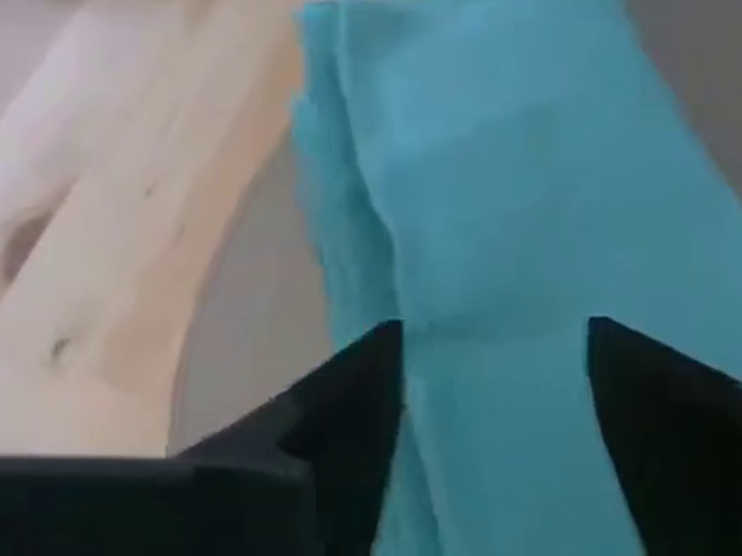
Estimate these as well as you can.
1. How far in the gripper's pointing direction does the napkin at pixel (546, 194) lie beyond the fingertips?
The gripper's remaining advance to be level with the napkin at pixel (546, 194) is 6.9cm.
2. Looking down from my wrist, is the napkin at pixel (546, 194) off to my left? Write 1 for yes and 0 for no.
0
